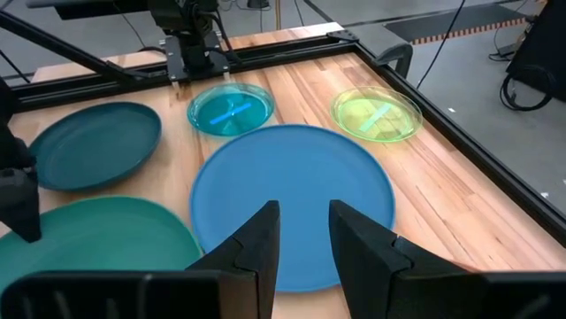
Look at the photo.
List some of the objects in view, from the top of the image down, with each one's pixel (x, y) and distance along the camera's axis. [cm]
1. teal transparent dish: [231, 109]; 52.4 cm
2. yellow-green transparent dish: [370, 113]; 51.2 cm
3. dark teal plate: [99, 146]; 45.8 cm
4. blue plate: [303, 168]; 41.8 cm
5. green plate: [105, 233]; 34.1 cm

